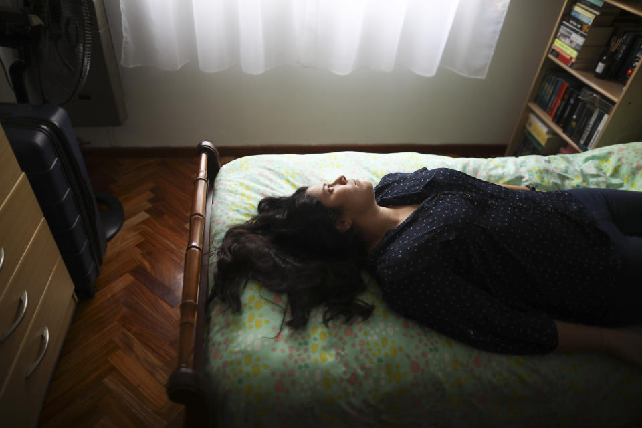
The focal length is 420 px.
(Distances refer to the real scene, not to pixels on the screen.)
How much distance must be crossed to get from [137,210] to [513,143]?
2.16 metres

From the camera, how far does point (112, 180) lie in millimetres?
2268

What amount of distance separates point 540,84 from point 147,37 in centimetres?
205

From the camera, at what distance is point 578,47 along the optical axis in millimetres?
2008

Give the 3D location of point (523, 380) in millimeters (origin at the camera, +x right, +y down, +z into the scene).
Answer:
(507, 417, 1060)

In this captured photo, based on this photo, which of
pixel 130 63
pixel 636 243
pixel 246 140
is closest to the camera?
pixel 636 243

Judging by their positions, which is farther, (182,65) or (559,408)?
(182,65)

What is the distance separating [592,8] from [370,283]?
1729 mm

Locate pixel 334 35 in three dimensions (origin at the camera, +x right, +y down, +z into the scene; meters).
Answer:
(0.06, -0.87, 2.05)

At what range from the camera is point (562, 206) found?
1.35 m

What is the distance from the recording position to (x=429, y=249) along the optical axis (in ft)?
3.67

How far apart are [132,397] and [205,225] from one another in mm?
603

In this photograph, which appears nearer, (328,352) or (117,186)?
(328,352)

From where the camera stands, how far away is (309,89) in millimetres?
2348

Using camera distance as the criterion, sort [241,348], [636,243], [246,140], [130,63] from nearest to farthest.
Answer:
[241,348], [636,243], [130,63], [246,140]

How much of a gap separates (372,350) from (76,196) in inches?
46.3

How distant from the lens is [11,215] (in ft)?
3.68

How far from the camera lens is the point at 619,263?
1206 millimetres

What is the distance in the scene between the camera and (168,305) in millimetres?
1656

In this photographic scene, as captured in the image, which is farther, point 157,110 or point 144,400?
point 157,110

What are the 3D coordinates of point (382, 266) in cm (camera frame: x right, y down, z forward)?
(17, 14, 116)

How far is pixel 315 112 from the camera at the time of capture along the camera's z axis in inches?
96.2

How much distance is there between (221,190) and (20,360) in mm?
763
